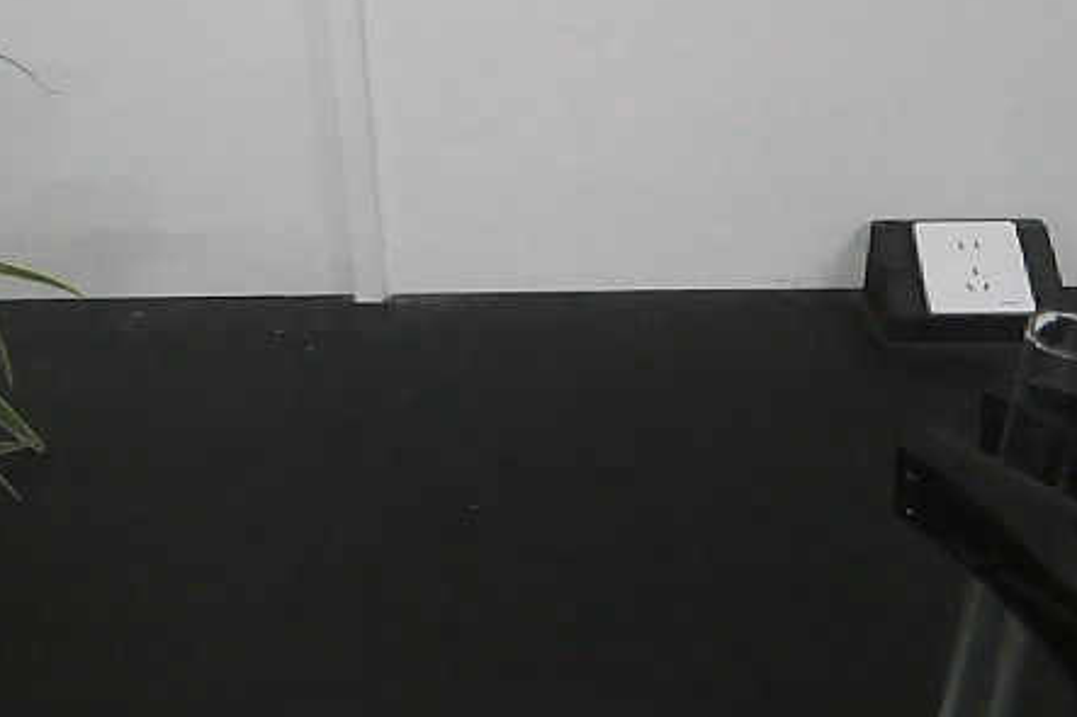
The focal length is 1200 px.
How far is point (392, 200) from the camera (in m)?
1.016
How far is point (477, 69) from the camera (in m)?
0.971
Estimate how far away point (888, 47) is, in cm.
96.3
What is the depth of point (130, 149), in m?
1.003
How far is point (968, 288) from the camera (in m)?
0.974
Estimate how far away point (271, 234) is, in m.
1.020
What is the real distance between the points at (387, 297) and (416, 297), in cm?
2.6
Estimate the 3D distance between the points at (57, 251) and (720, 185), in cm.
57.8
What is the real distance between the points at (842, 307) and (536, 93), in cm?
32.2
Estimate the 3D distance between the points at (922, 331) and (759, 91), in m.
0.236
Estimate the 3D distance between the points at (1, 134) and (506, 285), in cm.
43.9
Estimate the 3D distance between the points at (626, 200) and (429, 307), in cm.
19.3
